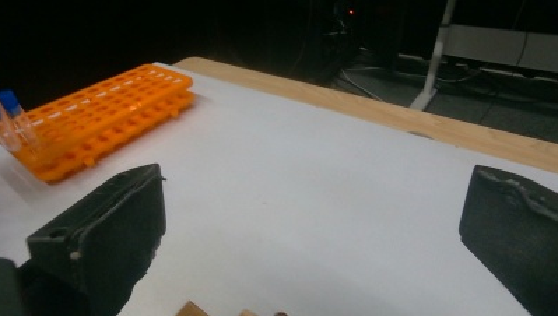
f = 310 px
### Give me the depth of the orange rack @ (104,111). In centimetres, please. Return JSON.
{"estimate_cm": 40.7}

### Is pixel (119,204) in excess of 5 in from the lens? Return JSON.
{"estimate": false}

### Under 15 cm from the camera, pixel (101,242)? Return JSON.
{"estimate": true}

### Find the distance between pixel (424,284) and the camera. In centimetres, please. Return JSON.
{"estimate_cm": 24.6}

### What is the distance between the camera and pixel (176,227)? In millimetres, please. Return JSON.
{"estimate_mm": 307}

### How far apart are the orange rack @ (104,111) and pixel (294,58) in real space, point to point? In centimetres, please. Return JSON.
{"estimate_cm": 134.8}

